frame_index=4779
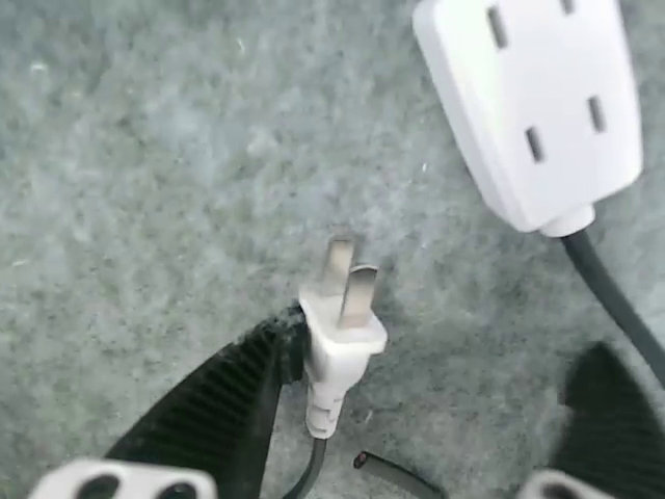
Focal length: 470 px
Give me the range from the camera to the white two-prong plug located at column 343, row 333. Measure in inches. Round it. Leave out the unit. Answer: 4
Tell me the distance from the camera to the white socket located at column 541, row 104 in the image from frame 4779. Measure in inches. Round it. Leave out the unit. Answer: 3
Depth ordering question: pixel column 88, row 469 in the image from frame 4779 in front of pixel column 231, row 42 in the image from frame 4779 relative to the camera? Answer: yes
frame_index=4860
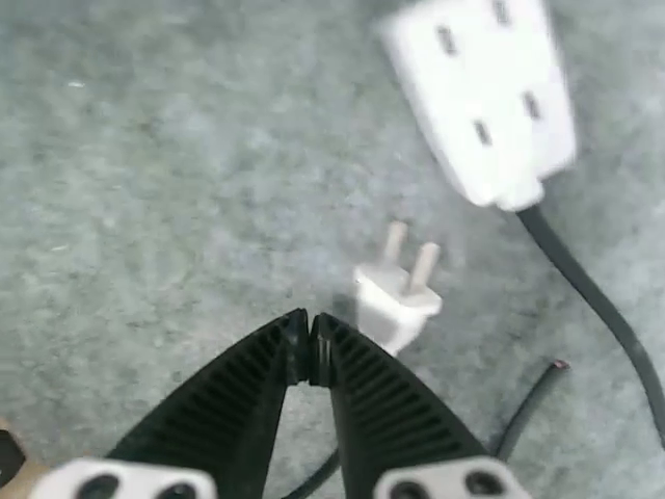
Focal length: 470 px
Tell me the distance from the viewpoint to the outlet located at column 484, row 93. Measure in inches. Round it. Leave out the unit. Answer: 4
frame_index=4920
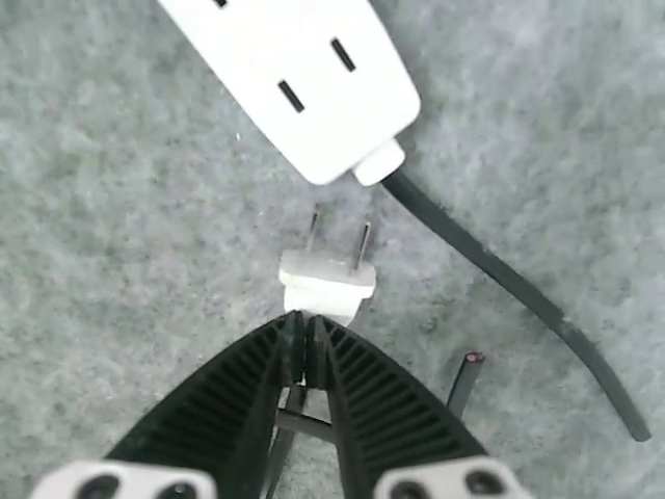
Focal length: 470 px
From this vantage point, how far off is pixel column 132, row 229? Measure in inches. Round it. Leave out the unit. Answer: 4
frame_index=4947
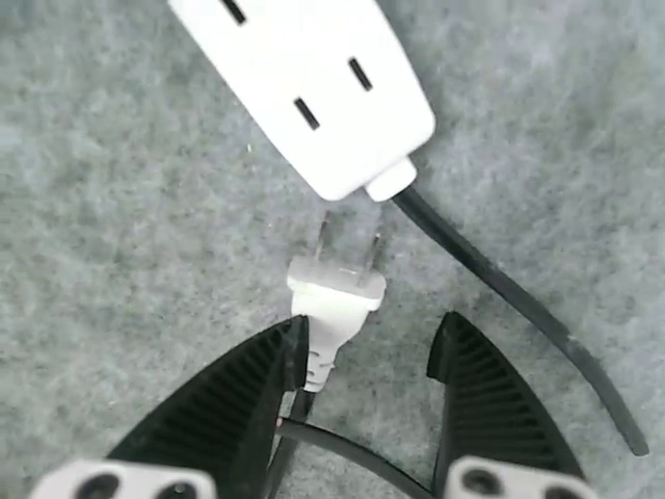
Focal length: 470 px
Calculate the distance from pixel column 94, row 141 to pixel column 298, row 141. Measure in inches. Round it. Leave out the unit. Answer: 2
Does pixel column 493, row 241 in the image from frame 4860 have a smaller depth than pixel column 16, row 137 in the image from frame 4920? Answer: no
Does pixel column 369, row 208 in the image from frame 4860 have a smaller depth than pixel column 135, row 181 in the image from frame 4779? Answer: no
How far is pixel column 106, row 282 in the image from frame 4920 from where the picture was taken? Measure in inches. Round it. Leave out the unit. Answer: 5
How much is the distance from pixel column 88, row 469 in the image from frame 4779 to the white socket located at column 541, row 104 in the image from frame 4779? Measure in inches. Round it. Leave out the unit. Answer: 4
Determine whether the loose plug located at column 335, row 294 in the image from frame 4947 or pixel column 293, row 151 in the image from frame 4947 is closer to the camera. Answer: pixel column 293, row 151 in the image from frame 4947
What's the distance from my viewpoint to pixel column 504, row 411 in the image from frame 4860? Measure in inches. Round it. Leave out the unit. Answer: 6
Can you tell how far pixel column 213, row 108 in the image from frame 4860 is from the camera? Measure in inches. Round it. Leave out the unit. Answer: 5
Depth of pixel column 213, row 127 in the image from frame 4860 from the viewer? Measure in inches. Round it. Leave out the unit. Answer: 5
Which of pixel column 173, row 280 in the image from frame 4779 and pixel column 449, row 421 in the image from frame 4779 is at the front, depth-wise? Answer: pixel column 173, row 280 in the image from frame 4779
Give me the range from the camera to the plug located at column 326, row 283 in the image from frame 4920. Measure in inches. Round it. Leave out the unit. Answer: 5
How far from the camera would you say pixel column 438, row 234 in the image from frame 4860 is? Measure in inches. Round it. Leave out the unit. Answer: 5
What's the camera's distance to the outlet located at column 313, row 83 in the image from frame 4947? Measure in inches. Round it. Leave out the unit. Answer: 3
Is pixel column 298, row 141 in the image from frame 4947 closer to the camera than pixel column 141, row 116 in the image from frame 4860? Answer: yes
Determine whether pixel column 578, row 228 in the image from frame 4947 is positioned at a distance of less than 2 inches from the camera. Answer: no
